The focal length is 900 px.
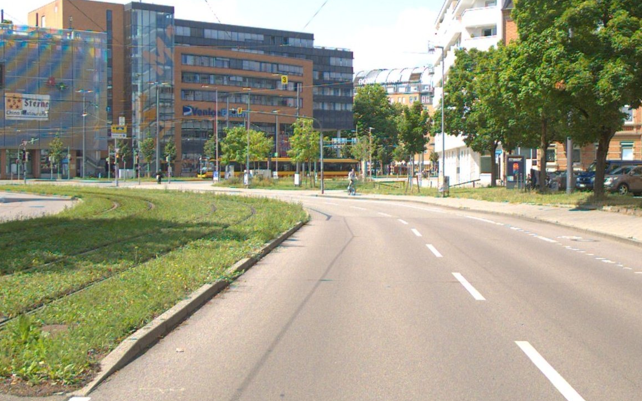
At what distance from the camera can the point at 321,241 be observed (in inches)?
760

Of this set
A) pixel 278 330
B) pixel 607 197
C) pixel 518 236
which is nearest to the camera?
pixel 278 330

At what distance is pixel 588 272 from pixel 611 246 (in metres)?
5.84

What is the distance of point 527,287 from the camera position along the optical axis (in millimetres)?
12148

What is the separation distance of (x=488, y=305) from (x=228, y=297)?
3.07m

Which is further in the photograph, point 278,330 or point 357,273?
point 357,273

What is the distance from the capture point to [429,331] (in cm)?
875

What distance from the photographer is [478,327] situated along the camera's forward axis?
8892 millimetres

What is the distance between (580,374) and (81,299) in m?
5.32

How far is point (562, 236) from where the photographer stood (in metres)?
22.4

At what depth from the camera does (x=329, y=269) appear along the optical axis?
46.4 ft

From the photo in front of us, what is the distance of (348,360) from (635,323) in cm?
369

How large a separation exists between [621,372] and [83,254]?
10.2 m

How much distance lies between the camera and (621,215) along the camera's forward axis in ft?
95.7

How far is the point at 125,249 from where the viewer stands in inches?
616

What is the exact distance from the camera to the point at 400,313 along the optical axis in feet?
31.9

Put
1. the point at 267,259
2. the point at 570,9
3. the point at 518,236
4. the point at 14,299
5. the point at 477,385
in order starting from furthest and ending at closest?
1. the point at 570,9
2. the point at 518,236
3. the point at 267,259
4. the point at 14,299
5. the point at 477,385

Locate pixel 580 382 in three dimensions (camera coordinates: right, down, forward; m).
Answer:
(1.91, 1.28, 6.54)

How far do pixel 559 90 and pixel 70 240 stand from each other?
22.8 m

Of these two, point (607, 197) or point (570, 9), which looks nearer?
point (570, 9)

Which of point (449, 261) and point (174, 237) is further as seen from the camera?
point (174, 237)

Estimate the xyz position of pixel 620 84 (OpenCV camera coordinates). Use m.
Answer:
(9.93, -3.68, 29.15)

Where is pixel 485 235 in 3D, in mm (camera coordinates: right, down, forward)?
(4108, 848, 22236)
